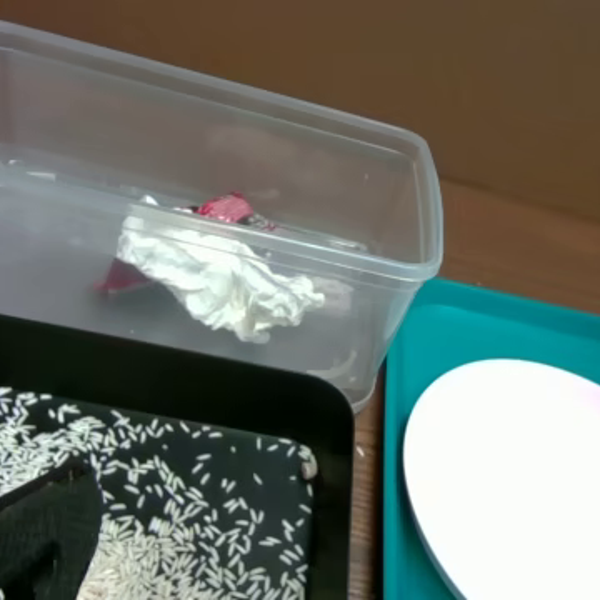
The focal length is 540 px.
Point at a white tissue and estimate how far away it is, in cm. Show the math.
Location: (244, 299)
Edge pixels: (121, 230), (298, 323)
Size in the image = sqrt((298 - 121)**2 + (323 - 230)**2) = 200 px
Physical size ~ 9.3 cm
Distance from the camera = focal length * physical size / size in the image = 540 * 9.3 / 200 = 25.1 cm
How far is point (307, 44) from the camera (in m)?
0.54
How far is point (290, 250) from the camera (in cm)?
24.4
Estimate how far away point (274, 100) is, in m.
0.38
